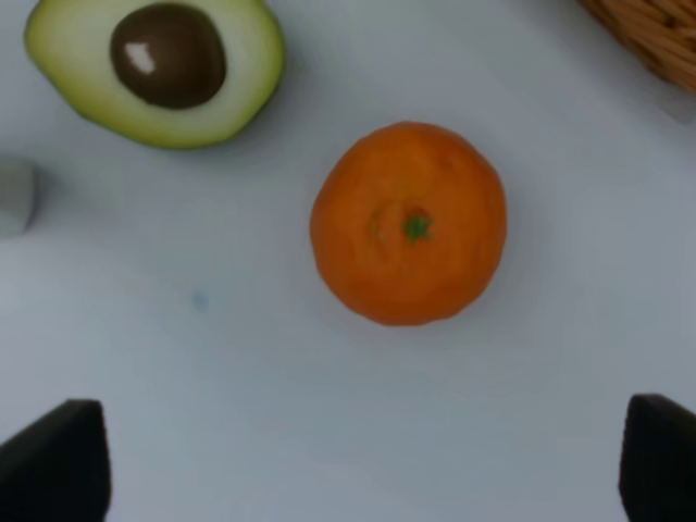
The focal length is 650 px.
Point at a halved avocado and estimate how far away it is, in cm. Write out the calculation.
Pixel: (158, 65)
Endpoints: (45, 74), (281, 74)
Size in the image = 281 - 45 = 236 px
Actual size ~ 8.1 cm
Depth = focal length * actual size / size in the image = 650 * 8.1 / 236 = 22.3 cm
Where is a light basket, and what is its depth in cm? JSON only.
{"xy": [653, 37], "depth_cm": 23.1}
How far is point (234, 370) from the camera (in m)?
0.275
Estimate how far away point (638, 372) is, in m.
0.304
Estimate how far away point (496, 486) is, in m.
0.295
